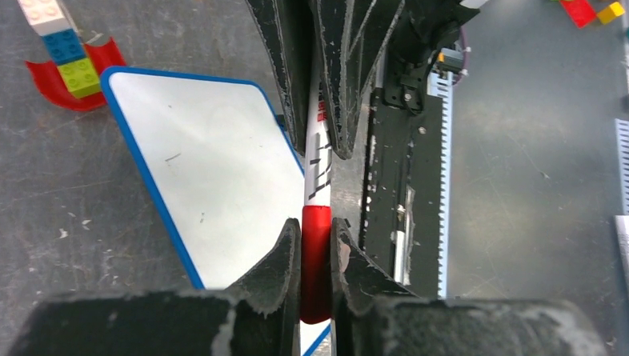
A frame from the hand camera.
| depth reading for pixel (558, 230) (millimeters) | 538 |
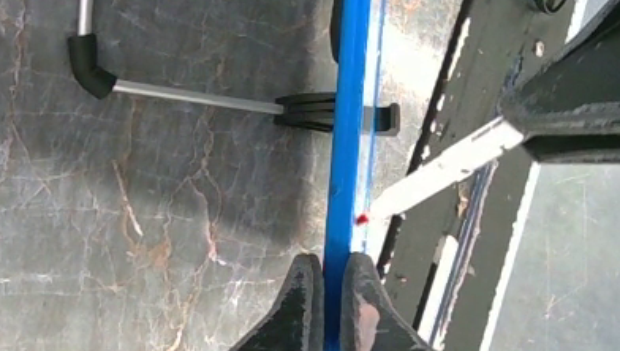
| depth reading for pixel (0, 258) (millimeters) | 256 |
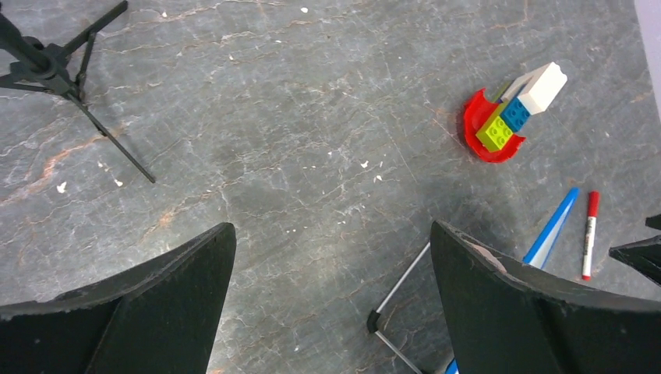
| depth reading for pixel (602, 19) (millimeters) | 582 |
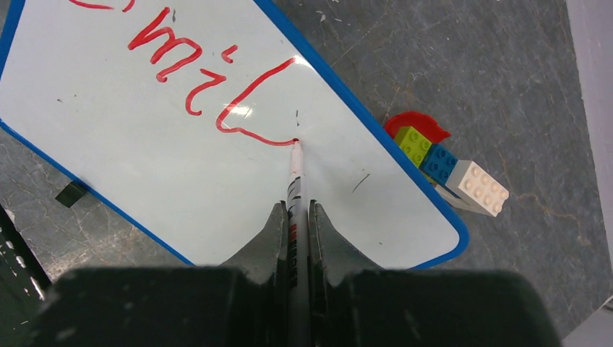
| depth reading for pixel (581, 274) (millimeters) | 508 |
